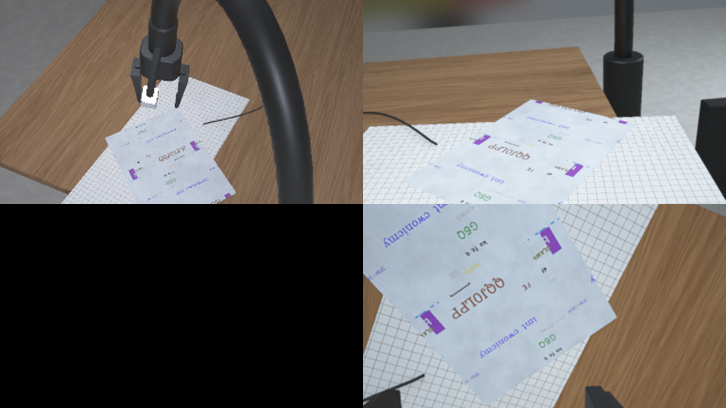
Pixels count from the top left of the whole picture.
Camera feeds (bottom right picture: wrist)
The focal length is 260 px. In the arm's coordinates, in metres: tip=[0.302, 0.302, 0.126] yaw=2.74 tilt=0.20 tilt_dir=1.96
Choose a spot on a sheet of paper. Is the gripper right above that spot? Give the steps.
Sheet of paper: at (468, 252)
Where the gripper would land: (485, 274)
Gap right in the picture ≈ -0.018 m
Gap up in the picture ≈ 0.026 m
Picture right, in the arm's axes = (cos(yaw), sin(yaw)) = (cos(2.74), sin(2.74)) = (-0.920, 0.391)
Picture up, in the arm's axes = (-sin(yaw), cos(yaw)) = (-0.391, -0.920)
Move = gap right × picture right + gap up × picture up = -0.018 × (-0.920, 0.391) + 0.026 × (-0.391, -0.920) = (0.006, -0.031) m
Goal = tip + move = (0.302, 0.302) + (0.006, -0.031) = (0.308, 0.271) m
Distance to move = √(0.006² + (-0.031)²) = 0.032 m
Lined up (within 0.02 m)? 0.032 ≥ 0.02, so no
